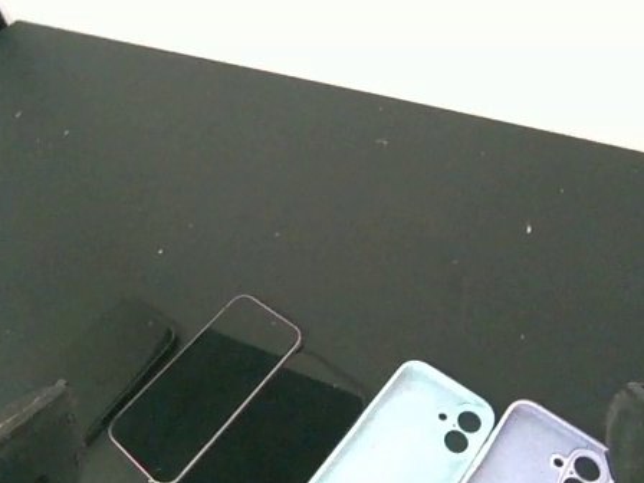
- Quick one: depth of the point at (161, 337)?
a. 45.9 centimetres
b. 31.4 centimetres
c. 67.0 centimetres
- a
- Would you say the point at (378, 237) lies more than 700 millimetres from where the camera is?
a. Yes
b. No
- b
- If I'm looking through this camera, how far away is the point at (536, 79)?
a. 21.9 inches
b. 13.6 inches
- a
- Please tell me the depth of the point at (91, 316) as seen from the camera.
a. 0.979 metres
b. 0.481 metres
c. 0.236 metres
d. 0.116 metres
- b
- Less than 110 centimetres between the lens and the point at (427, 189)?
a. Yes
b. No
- a
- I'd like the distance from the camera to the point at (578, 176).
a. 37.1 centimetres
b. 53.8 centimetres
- b
